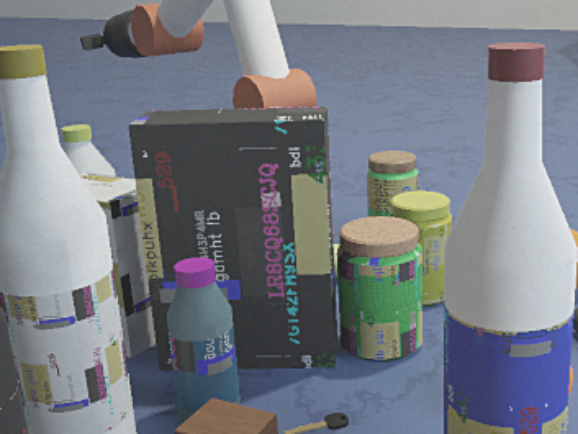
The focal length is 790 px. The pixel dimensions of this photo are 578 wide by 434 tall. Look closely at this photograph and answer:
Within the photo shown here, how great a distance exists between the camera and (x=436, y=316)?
784 mm

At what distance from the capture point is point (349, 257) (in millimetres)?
686

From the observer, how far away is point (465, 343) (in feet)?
1.466

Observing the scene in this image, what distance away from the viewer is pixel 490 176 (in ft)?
1.405

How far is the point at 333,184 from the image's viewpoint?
1.246 metres

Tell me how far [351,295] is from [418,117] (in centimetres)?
106.3

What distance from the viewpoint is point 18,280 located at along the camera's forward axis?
51.8 centimetres

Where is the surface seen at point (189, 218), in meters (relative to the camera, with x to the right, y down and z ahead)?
(-0.083, 0.001, 0.670)

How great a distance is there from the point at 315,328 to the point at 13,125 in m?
0.308

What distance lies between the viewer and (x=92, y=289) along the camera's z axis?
0.534m

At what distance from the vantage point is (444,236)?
2.571 feet

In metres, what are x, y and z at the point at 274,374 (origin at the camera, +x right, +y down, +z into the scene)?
(-0.013, 0.138, 0.701)

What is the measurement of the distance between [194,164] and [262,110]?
7.7 cm

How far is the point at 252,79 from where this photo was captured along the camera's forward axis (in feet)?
2.805

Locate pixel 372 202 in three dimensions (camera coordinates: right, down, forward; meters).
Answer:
(0.100, -0.018, 0.938)
